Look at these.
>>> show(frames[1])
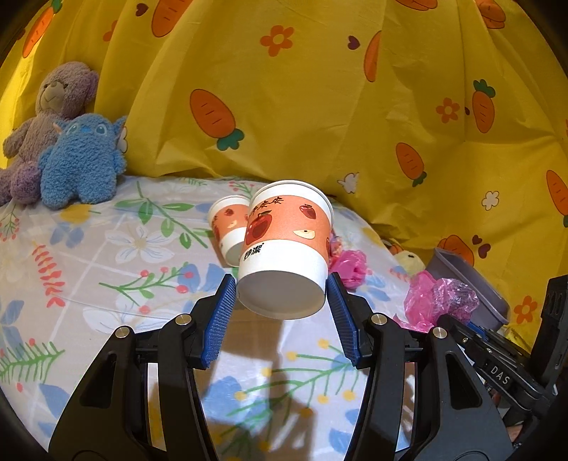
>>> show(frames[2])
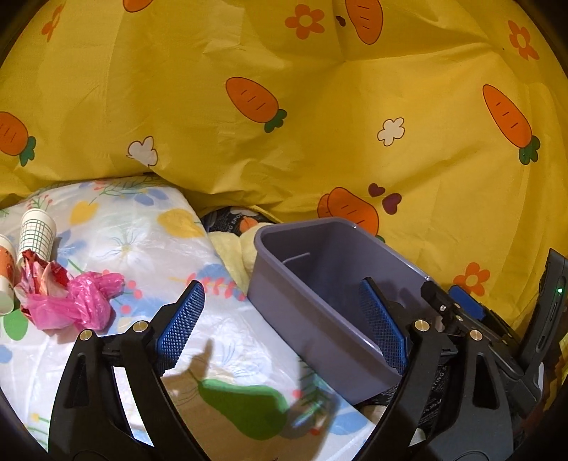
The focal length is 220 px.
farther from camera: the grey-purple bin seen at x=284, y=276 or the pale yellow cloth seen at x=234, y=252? The pale yellow cloth.
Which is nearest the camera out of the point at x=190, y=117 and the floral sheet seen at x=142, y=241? The floral sheet seen at x=142, y=241.
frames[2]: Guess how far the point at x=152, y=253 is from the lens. 24.3 cm.
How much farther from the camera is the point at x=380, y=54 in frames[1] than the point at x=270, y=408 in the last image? 23.0 cm.
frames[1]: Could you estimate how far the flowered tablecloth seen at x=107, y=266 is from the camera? 19.7 cm.
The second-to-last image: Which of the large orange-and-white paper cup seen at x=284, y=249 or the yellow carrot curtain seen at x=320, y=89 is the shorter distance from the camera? The large orange-and-white paper cup.
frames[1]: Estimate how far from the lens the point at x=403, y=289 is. 33.3 cm.
